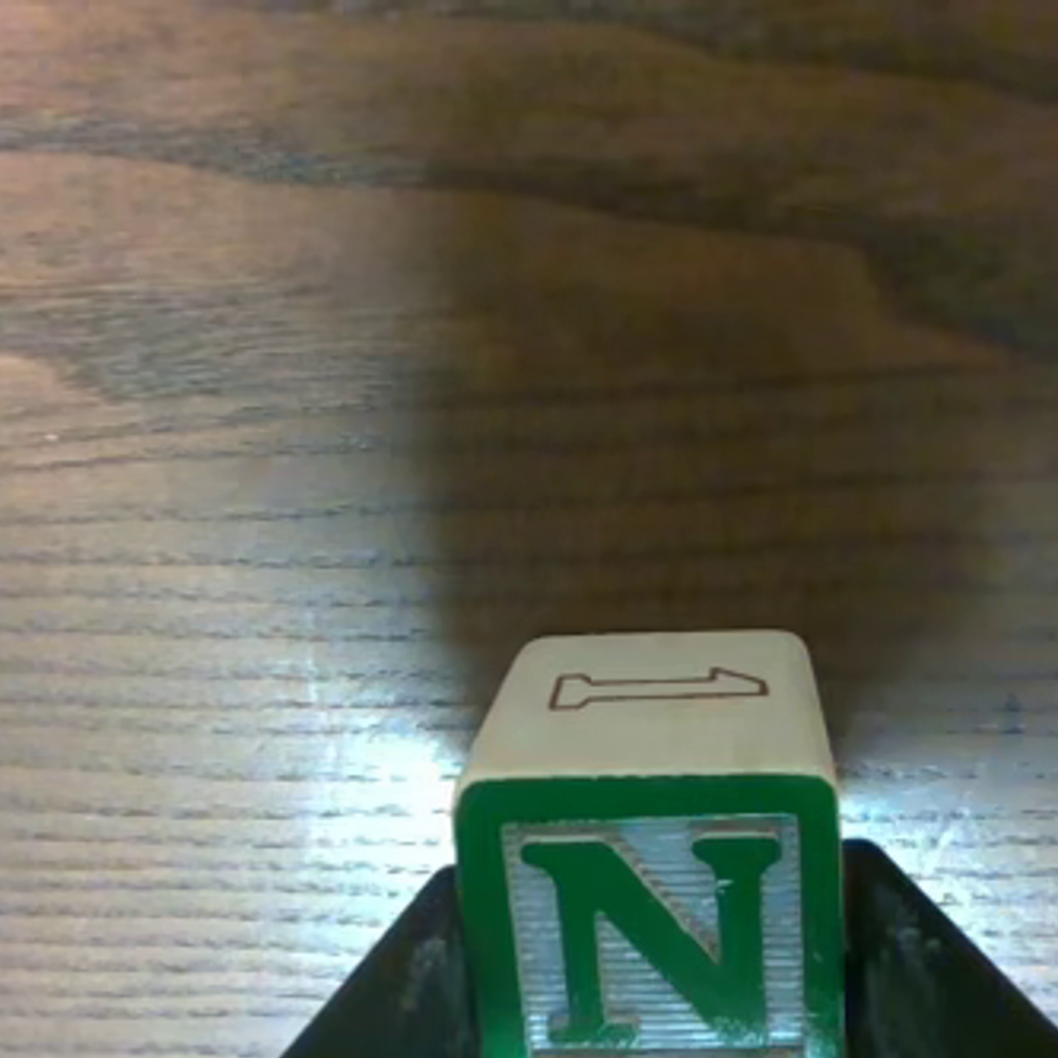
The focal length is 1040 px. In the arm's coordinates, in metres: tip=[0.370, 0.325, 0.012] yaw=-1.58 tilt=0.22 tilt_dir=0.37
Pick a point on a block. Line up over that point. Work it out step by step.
Block: at (646, 811)
Going straight down, the gripper lands at: (629, 945)
Gap right in the image ≈ 0.002 m
Gap up in the image ≈ 0.019 m
Image right, in the arm's axes = (cos(yaw), sin(yaw)) = (cos(-1.58), sin(-1.58)) = (-0.009, -1.000)
Image up, in the arm's axes = (-sin(yaw), cos(yaw)) = (1.000, -0.009)
Move = gap right × image right + gap up × image up = 0.002 × (-0.009, -1.000) + 0.019 × (1.000, -0.009) = (0.019, -0.002) m
New position = tip + move = (0.370, 0.325) + (0.019, -0.002) = (0.389, 0.323) m
Distance to move = √(0.019² + (-0.002)²) = 0.019 m
Lined up before the move (within 0.02 m)? 0.019 < 0.02, so yes
